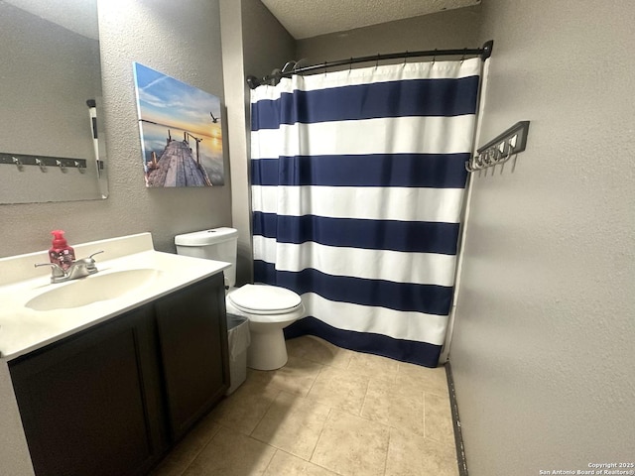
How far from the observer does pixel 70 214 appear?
1067 mm

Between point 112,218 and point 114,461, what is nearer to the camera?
point 114,461

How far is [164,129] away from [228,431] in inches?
61.8

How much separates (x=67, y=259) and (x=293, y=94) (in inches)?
57.2

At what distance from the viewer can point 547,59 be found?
66 centimetres

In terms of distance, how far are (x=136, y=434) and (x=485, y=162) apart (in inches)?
66.2

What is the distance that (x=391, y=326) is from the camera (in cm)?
170

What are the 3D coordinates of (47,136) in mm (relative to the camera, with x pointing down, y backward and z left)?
(-387, -973, 1029)

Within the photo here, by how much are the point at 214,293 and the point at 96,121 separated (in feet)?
2.97

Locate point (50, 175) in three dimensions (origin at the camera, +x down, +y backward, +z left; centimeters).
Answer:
(-24, -99, 104)

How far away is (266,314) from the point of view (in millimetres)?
1403

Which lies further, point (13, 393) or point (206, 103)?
point (206, 103)

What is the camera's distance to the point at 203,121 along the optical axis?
160 centimetres

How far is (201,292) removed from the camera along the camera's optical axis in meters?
1.07

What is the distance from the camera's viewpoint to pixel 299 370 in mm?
1629

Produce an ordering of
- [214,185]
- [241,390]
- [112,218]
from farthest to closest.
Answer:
[214,185], [241,390], [112,218]

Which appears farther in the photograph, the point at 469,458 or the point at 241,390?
the point at 241,390

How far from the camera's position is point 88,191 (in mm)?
1113

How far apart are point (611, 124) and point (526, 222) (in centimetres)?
33

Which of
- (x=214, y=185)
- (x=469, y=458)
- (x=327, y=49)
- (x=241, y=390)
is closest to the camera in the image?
(x=469, y=458)

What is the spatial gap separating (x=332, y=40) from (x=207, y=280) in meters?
2.21

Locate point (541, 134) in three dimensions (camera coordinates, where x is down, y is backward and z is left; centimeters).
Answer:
(-26, -64, -56)

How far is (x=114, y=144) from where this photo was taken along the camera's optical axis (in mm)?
1189
